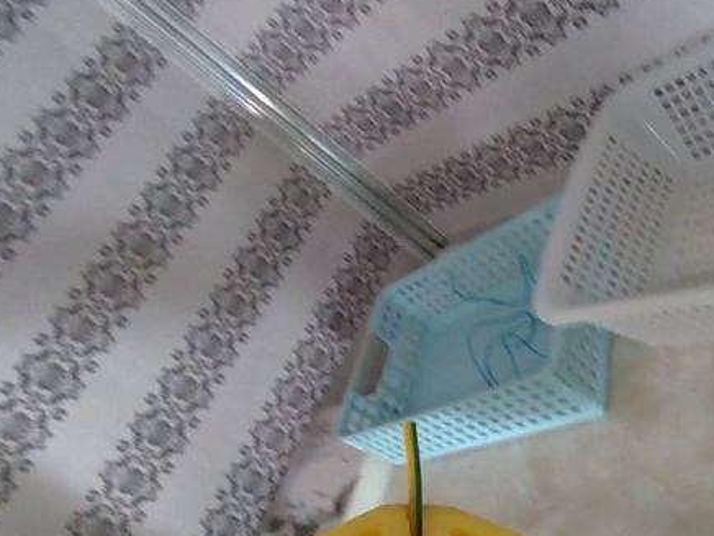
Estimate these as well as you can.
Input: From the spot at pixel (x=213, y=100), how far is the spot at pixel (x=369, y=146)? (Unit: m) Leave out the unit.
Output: 0.209
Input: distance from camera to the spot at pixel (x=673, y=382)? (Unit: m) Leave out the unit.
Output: 0.476
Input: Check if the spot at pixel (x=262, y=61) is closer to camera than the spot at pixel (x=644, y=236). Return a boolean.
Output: false
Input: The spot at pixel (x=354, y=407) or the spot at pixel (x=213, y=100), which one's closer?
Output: spot at pixel (x=354, y=407)
